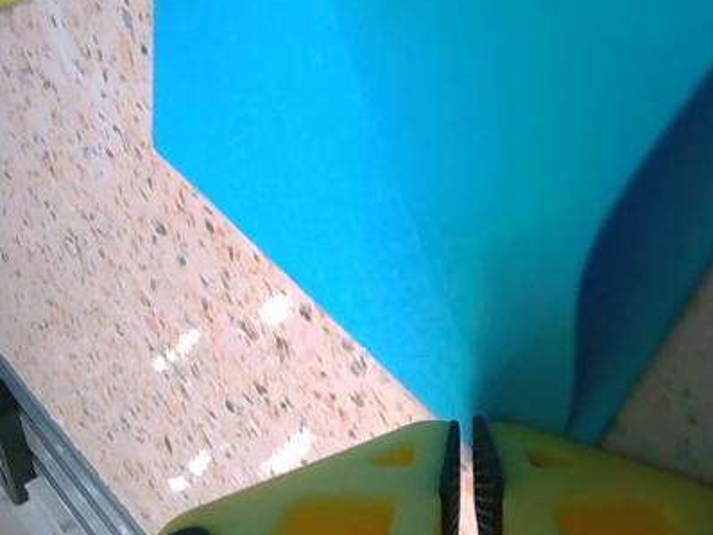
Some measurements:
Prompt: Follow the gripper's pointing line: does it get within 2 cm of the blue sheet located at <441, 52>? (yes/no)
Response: no

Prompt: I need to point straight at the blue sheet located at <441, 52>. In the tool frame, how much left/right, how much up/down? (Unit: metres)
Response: left: 0.004; up: 0.053

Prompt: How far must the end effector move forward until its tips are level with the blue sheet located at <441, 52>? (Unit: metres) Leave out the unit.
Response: 0.006

